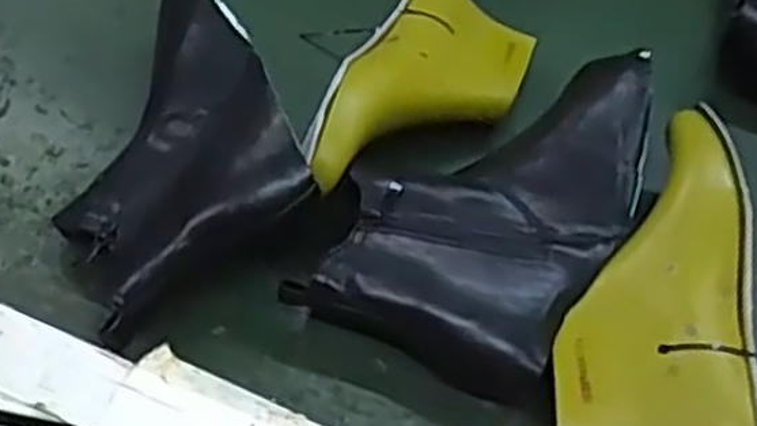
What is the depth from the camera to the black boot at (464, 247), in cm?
59.4
